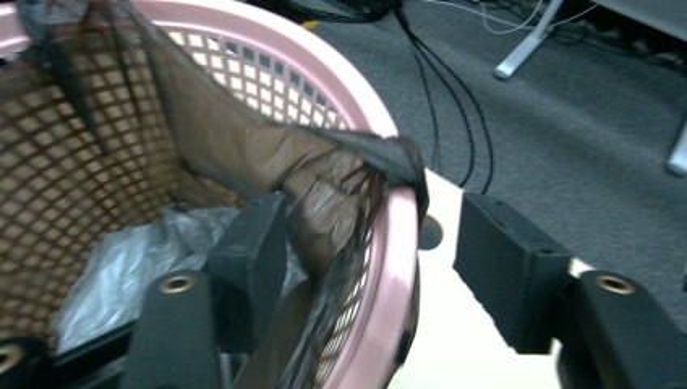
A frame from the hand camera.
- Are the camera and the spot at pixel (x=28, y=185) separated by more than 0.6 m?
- no
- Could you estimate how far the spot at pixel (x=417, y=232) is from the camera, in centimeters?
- Estimated at 13.4 cm.
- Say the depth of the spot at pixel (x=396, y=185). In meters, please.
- 0.143 m or so.
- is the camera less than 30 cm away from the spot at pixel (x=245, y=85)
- yes
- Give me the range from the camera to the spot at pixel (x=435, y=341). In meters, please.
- Estimated at 0.362 m.
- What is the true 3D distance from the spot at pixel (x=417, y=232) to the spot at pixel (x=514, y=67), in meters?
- I get 1.711 m.
